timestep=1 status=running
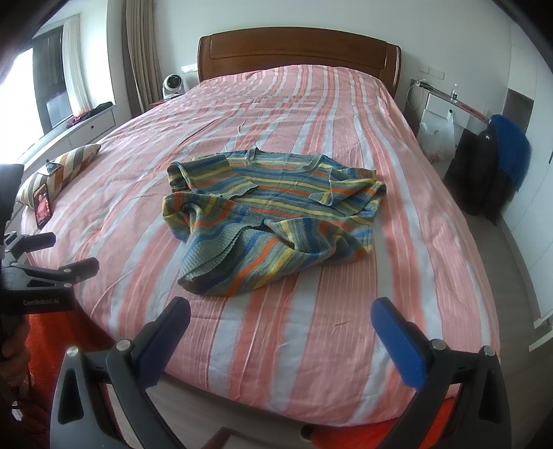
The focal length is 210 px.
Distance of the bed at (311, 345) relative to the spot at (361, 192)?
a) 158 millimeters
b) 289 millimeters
b)

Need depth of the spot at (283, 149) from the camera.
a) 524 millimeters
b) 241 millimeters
a)

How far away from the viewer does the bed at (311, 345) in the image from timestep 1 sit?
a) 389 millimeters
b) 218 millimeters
b)

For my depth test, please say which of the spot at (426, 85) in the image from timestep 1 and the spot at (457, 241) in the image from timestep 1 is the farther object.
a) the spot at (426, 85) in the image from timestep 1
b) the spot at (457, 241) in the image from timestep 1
a)

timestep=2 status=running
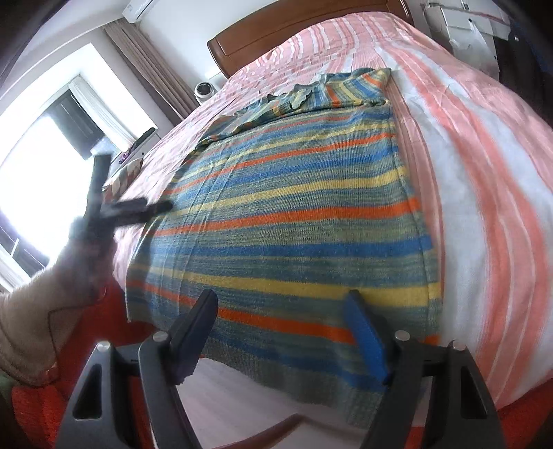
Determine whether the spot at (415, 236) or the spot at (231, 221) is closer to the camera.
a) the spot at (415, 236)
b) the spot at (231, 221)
a)

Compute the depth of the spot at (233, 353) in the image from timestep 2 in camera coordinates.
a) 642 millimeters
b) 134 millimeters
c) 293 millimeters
b)

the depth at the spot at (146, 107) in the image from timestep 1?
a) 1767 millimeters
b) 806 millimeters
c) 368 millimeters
a)

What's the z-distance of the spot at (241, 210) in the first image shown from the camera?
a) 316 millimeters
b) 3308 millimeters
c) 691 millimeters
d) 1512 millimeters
a)

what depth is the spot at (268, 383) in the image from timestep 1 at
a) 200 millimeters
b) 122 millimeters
a)

